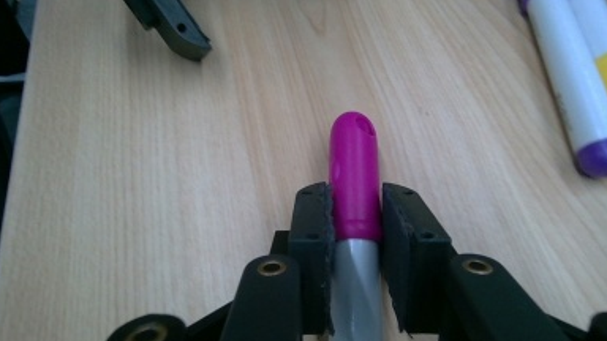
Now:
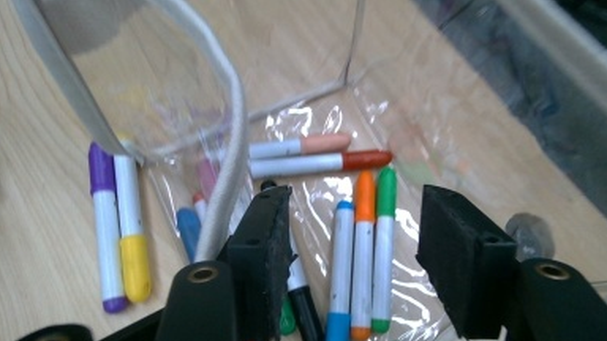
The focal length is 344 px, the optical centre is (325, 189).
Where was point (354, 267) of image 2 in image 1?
out of view
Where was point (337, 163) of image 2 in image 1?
out of view
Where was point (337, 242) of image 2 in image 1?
out of view
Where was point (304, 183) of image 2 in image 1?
out of view
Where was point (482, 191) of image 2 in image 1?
out of view
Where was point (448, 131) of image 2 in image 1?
out of view
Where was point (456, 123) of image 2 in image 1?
out of view
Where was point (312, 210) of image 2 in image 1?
out of view
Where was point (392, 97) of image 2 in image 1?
out of view
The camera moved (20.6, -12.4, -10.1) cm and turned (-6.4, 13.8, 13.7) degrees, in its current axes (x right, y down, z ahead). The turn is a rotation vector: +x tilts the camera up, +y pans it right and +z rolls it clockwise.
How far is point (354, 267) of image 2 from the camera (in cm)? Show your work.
Match in image 1: out of view, so can't triangulate
Depth by eye ≈ 26.4 cm
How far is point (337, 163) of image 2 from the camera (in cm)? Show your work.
Match in image 1: out of view, so can't triangulate
Depth by eye ≈ 29.2 cm
